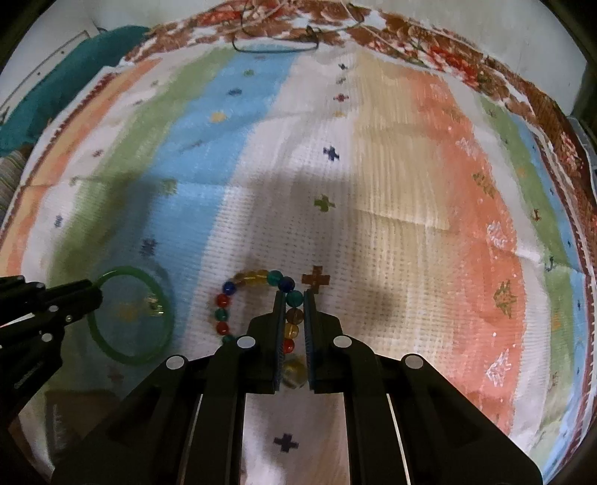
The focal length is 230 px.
closest to cam between point (131, 359) and point (441, 246)? point (131, 359)
closest to cam between point (247, 89) and point (147, 344)? point (147, 344)
Guess how far point (437, 201) is from the lens. Measure in centimeters. Round it. ~18 cm
Please verify whether the lens is less than 50 cm from point (384, 157). (Y/N) Y
Tell me the distance from the viewpoint to point (137, 154). Measure in centimeters. Round it. ~21 cm
Not the pixel distance, the real one: how far is point (137, 154) from point (147, 344)? Measure in centimeters. Round it. ~21 cm
